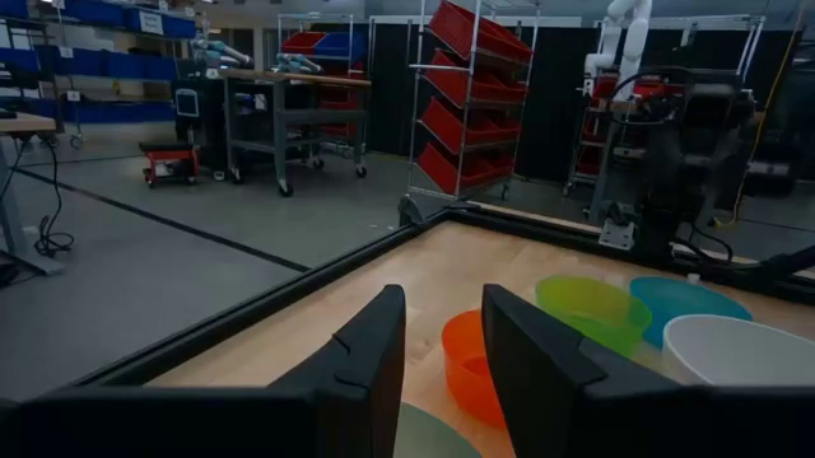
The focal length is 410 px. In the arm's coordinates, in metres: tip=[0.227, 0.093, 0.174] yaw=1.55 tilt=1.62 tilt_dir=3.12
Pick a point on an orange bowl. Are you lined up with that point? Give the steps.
Orange bowl: pixel (471, 387)
Where the gripper would land, going straight down: below the image
Gap right in the image ≈ 0.054 m
Gap up in the image ≈ 0.175 m
Image right, in the arm's axes = (cos(yaw), sin(yaw)) = (cos(1.55), sin(1.55)) = (0.021, 1.000)
Image up, in the arm's axes = (-sin(yaw), cos(yaw)) = (-1.000, 0.021)
Move = gap right × image right + gap up × image up = 0.054 × (0.021, 1.000) + 0.175 × (-1.000, 0.021) = (-0.174, 0.058) m
New position = tip + move = (0.227, 0.093) + (-0.174, 0.058) = (0.053, 0.151) m
Length of the move = √((-0.174)² + 0.058²) = 0.183 m
Lined up (within 0.02 m)? 0.183 ≥ 0.02, so no
